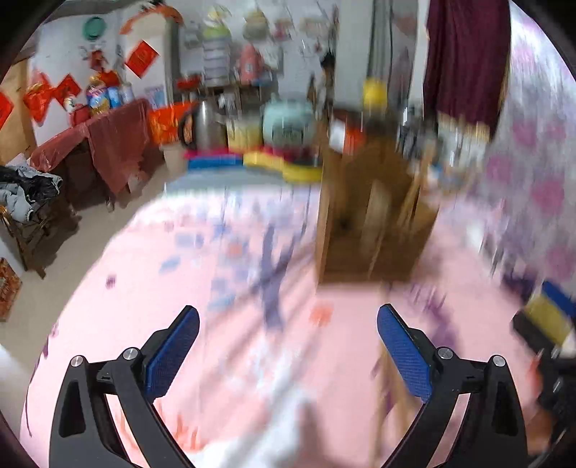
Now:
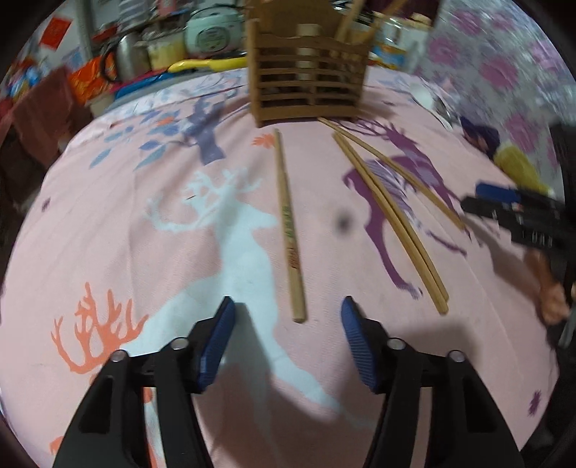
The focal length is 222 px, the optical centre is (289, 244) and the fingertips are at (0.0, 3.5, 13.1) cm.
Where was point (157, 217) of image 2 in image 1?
[224, 372]
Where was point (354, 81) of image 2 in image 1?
[412, 252]
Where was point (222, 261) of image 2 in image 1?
[269, 426]
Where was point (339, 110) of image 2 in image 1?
[392, 276]
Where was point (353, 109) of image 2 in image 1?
[406, 273]
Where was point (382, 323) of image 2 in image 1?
out of view
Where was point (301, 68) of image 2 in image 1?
[367, 243]
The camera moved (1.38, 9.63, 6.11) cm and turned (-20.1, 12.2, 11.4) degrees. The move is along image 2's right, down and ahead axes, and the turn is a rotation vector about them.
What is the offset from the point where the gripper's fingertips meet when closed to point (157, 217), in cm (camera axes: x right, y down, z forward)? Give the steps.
In image 1: (224, 372)
Lens distortion: too large to triangulate
Depth by eye ~ 15.1 cm
Right of the camera ~ -10.3 cm
Down from the camera ~ -2.1 cm
From the fingertips = (right, down, depth) - fingertips = (-10.3, -2.1, 15.1) - (0.0, 3.5, 13.1) = (-10.3, -5.6, 2.0) cm
Between the fingers? no
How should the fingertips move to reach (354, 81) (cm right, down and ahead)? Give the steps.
In image 1: (412, 252)
Lens distortion: too large to triangulate
Depth by eye ~ 21.5 cm
Right of the camera ~ 8.3 cm
Down from the camera ~ -20.6 cm
From the fingertips = (right, down, depth) - fingertips = (8.3, -20.6, 21.5) - (0.0, 3.5, 13.1) = (8.3, -24.1, 8.4) cm
Between the fingers? no
